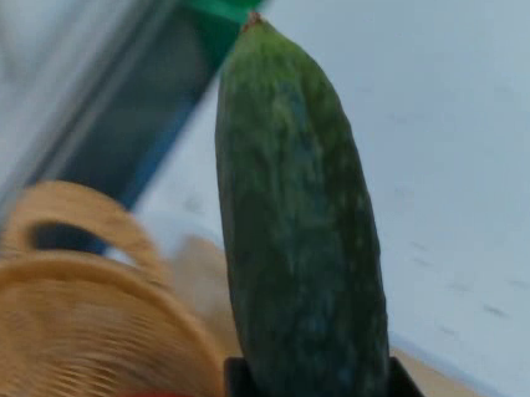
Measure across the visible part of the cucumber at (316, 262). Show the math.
True span ≈ 3.2 cm
Endpoints: (228, 273), (379, 256)
Apparent span = √((379 − 228)² + (273 − 256)²) = 152 px
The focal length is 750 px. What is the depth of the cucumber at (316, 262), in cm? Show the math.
Distance from the camera = focal length × true span ÷ apparent span = 750 × 3.2 ÷ 152 = 15.8 cm
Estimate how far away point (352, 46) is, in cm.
58.1
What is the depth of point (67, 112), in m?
0.625
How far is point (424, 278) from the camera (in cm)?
49.2
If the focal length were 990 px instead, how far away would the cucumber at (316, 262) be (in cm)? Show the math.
Distance from the camera = focal length × true span ÷ apparent span = 990 × 3.2 ÷ 152 = 20.8 cm
